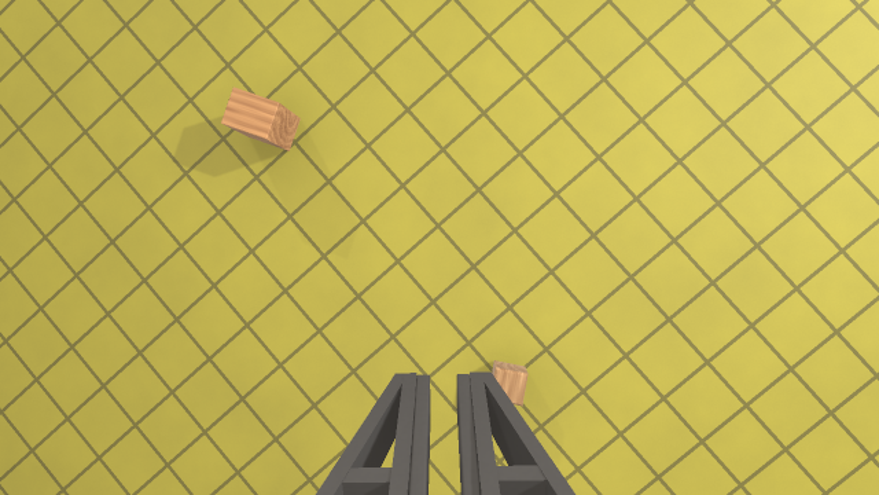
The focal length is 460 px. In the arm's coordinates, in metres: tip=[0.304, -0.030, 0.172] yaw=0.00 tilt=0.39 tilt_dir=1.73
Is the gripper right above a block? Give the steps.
Block: at (260, 118)
Going straight down, the gripper lands at: (465, 286)
Gap right in the image ≈ -0.119 m
Gap up in the image ≈ 0.103 m
Image right, in the arm's axes = (cos(yaw), sin(yaw)) = (cos(0.00), sin(0.00)) = (1.000, 0.000)
Image up, in the arm's axes = (-sin(yaw), cos(yaw)) = (0.000, 1.000)
Move = gap right × image right + gap up × image up = -0.119 × (1.000, 0.000) + 0.103 × (0.000, 1.000) = (-0.119, 0.103) m
New position = tip + move = (0.304, -0.030) + (-0.119, 0.103) = (0.185, 0.073) m
Length of the move = √((-0.119)² + 0.103²) = 0.157 m
Lined up (within 0.02 m)? 0.157 ≥ 0.02, so no
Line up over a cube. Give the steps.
Cube: at (511, 380)
Going straight down, the gripper lands at: (465, 286)
Gap right in the image ≈ 0.028 m
Gap up in the image ≈ -0.055 m
Image right, in the arm's axes = (cos(yaw), sin(yaw)) = (cos(0.00), sin(0.00)) = (1.000, 0.000)
Image up, in the arm's axes = (-sin(yaw), cos(yaw)) = (0.000, 1.000)
Move = gap right × image right + gap up × image up = 0.028 × (1.000, 0.000) + (-0.055) × (0.000, 1.000) = (0.028, -0.055) m
New position = tip + move = (0.304, -0.030) + (0.028, -0.055) = (0.332, -0.085) m
Length of the move = √(0.028² + (-0.055)²) = 0.062 m
Already lined up (within 0.02 m)? 0.062 ≥ 0.02, so no
